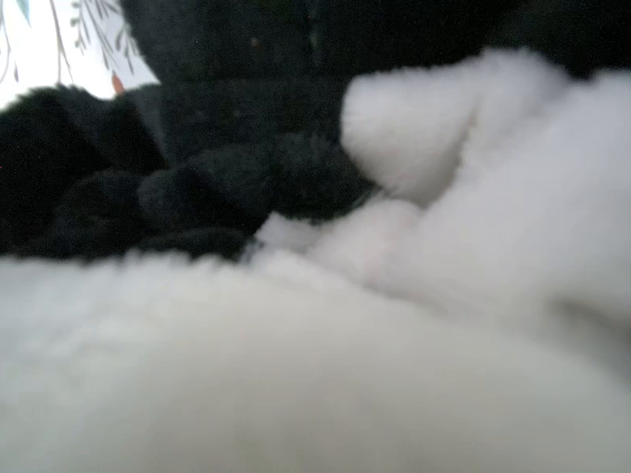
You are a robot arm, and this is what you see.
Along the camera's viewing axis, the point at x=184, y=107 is 6.5 cm out.
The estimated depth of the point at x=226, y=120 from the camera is 6.5 cm.
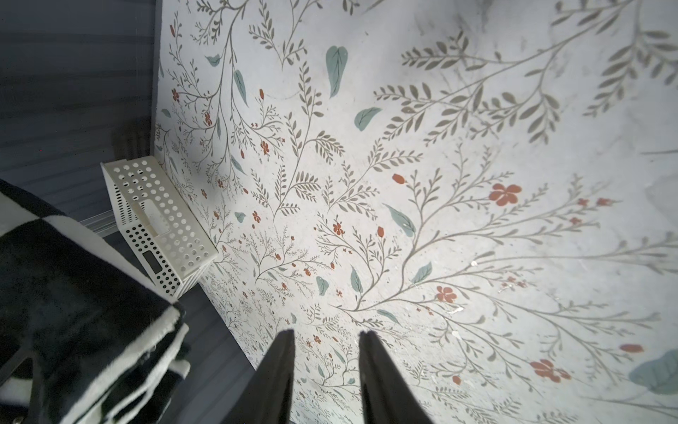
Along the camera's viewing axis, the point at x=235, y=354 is 72.8 cm out.
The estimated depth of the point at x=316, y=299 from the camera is 33.1 cm.
